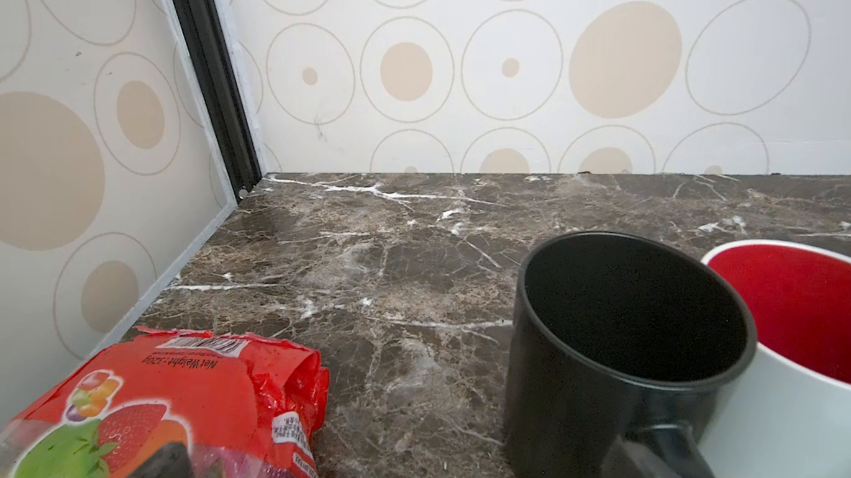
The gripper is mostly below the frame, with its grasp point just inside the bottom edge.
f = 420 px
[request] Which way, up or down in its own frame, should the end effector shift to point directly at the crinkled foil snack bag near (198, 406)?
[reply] You'd move down.
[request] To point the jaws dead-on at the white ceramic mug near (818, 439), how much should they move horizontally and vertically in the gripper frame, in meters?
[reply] You'd move 0.155 m to the right and 0.045 m down.
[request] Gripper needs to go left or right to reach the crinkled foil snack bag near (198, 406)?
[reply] Left, as far as I can tell.
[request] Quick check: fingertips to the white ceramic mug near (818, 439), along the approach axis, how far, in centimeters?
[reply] Approximately 4.2 cm.
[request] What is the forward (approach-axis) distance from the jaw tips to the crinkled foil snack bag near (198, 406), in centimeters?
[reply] I'd say 7.0 cm.
